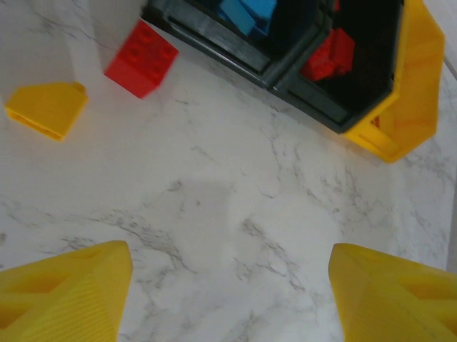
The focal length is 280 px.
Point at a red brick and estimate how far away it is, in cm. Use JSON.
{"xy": [141, 58], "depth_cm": 17.5}
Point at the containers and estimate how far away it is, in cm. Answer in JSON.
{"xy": [213, 45], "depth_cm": 21.6}
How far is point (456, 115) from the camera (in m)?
0.623
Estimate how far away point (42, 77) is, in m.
0.179
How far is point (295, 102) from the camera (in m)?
0.272
